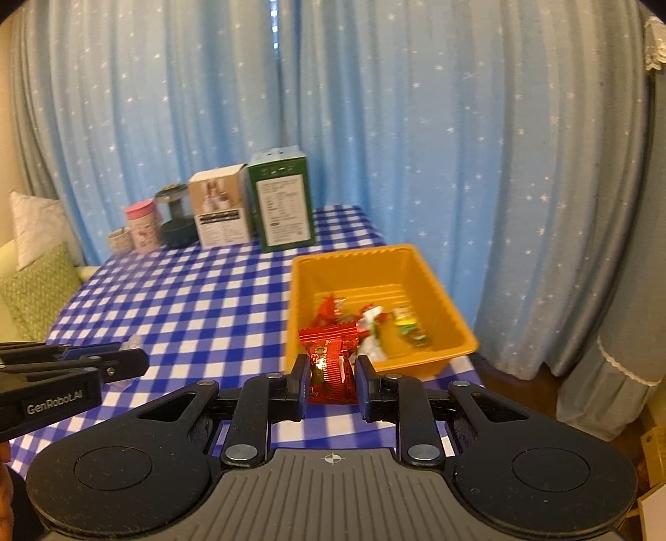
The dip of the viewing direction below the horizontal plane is 31°.
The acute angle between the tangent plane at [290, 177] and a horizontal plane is 87°.
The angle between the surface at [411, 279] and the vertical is 14°.
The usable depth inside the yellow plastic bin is 66 mm.
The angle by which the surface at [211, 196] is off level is 87°.
